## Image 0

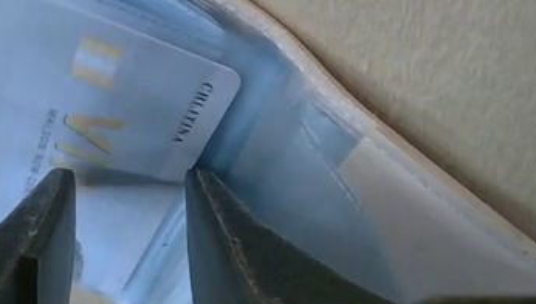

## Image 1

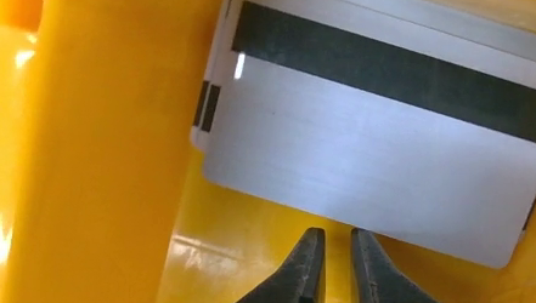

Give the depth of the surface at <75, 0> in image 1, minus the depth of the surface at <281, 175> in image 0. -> -41 mm
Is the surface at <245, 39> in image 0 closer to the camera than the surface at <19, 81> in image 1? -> Nope
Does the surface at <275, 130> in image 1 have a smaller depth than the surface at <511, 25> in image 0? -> Nope
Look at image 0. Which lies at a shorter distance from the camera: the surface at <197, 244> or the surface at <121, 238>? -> The surface at <197, 244>
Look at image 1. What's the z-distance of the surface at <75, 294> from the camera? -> About 123 mm
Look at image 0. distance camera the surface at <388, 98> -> About 122 mm
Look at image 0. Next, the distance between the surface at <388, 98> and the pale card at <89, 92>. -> About 60 mm
